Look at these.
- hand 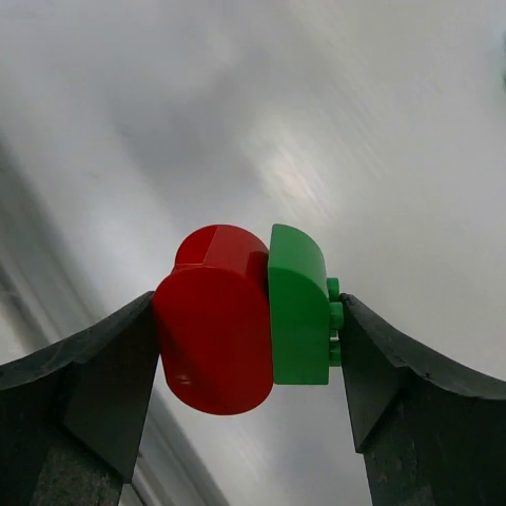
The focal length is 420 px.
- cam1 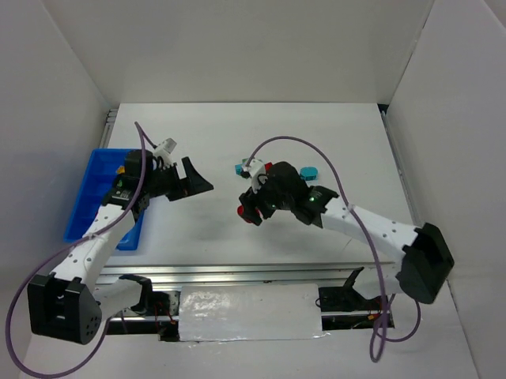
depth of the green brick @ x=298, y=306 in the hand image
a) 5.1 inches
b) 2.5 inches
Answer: a
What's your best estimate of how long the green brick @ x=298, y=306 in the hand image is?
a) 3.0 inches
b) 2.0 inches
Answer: b
